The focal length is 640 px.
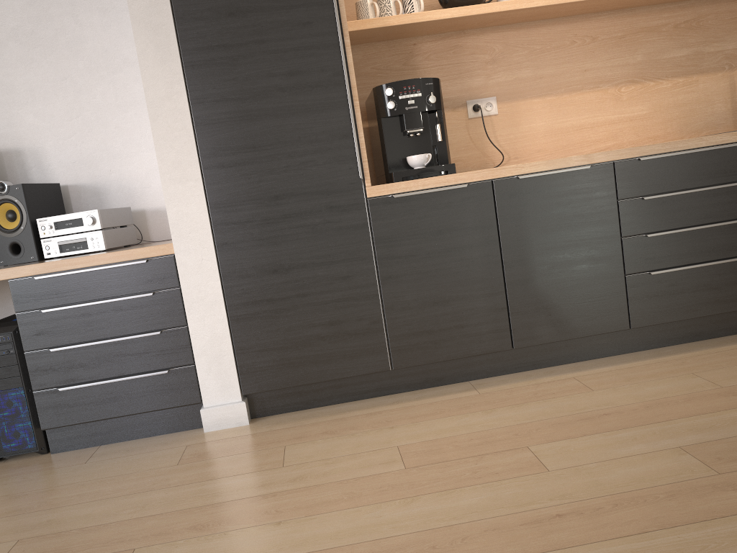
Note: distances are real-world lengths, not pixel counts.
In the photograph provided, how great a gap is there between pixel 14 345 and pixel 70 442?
44 centimetres

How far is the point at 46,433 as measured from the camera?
2504 mm

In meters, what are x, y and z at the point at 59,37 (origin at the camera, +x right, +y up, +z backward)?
(-1.38, 1.07, -2.86)

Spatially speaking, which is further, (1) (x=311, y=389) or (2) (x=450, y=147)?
(2) (x=450, y=147)

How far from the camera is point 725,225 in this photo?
2616 mm

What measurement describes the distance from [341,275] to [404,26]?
115 centimetres

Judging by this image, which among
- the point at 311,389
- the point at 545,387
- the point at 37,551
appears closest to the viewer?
the point at 37,551

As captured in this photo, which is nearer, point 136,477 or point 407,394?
point 136,477

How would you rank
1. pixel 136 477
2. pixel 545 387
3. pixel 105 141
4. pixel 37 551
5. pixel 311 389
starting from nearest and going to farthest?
1. pixel 37 551
2. pixel 136 477
3. pixel 545 387
4. pixel 311 389
5. pixel 105 141

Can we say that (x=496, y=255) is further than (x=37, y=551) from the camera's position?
Yes

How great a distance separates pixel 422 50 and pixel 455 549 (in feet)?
7.54

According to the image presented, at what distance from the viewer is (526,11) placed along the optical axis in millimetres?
2829

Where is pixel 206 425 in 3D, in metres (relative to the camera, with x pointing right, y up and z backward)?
(-0.63, -0.58, -2.50)

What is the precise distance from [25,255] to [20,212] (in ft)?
0.59

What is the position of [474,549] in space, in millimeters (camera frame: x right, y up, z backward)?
(239, -613, -1437)

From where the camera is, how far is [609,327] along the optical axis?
2.62 m

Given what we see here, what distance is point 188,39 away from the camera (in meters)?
2.35

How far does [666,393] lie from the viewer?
219cm

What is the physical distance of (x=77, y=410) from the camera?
96.9 inches

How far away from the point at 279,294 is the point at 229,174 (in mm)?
495

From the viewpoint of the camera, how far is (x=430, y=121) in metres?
2.60

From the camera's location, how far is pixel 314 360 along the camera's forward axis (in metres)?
2.52

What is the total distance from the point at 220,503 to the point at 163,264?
975 mm
